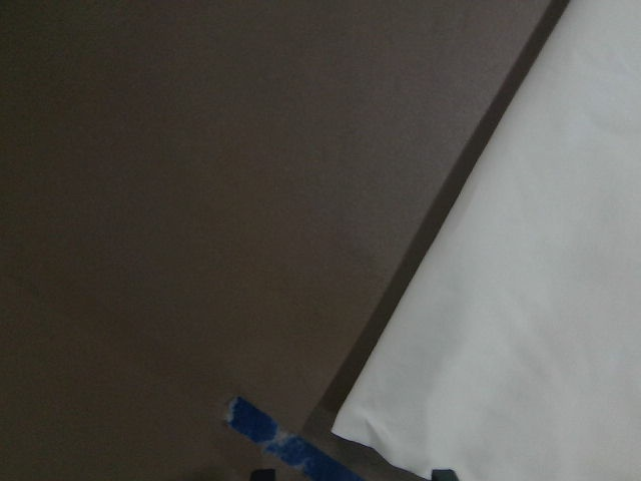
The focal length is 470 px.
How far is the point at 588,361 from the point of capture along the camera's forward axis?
7.57 inches

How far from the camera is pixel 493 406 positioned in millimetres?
182

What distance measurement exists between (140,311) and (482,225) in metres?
0.130

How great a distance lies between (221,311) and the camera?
0.160 meters

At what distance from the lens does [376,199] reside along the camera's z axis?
6.86 inches

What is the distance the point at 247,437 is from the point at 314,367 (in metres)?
0.033

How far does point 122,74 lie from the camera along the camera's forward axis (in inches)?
6.05

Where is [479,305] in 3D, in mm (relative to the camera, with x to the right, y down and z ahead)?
(62, 24, 181)

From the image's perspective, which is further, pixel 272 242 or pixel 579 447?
pixel 579 447

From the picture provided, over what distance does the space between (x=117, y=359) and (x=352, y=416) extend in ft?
0.273

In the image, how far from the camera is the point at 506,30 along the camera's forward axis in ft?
0.619

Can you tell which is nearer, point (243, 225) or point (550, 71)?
point (243, 225)

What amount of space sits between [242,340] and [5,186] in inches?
3.53

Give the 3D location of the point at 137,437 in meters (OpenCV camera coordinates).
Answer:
(-0.061, 0.064, 0.154)

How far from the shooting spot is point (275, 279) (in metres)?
0.165

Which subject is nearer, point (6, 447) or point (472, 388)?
point (6, 447)

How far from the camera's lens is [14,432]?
0.145 metres

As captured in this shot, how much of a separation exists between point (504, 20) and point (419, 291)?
4.53 inches

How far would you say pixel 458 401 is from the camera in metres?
0.178

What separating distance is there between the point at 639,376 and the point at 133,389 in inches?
8.00

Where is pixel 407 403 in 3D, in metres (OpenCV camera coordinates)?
(0.032, 0.059, 0.173)
